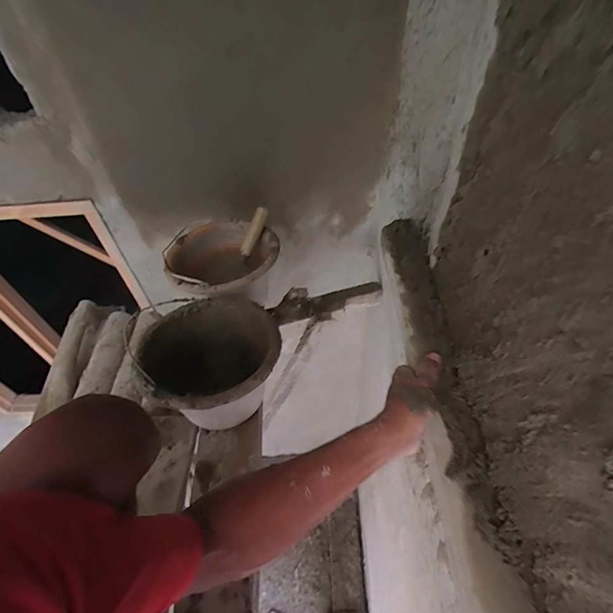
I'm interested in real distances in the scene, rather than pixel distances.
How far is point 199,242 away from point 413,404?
698 millimetres

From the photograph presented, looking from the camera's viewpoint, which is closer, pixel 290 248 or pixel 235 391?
pixel 235 391

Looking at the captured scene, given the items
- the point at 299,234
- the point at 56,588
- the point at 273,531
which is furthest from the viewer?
the point at 299,234

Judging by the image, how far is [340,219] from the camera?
110.1cm

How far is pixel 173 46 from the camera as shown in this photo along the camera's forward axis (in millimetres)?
632

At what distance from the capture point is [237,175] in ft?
3.92

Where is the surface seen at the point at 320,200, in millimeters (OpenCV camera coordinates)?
(40, -307, 1068)

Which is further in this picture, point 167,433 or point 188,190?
point 188,190

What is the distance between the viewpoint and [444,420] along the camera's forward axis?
0.41 meters

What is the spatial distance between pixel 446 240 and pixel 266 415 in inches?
32.98

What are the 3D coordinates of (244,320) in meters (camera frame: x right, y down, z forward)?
(-0.126, 0.028, 0.752)

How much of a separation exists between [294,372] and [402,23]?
85.4 centimetres

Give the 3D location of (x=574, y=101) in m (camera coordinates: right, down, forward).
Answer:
(0.168, -0.128, 0.231)

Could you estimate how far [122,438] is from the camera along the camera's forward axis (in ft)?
1.02

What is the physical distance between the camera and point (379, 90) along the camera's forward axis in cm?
85.2

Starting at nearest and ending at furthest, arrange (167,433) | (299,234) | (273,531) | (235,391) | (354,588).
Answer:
(273,531)
(235,391)
(167,433)
(299,234)
(354,588)

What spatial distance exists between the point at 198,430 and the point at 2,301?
1372 millimetres

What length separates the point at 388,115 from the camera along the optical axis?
0.87m

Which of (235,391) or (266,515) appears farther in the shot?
(235,391)

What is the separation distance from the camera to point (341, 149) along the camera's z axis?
0.98 metres

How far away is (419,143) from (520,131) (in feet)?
1.38

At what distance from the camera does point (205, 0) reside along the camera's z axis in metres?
0.56

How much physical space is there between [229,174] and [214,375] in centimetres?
71.9
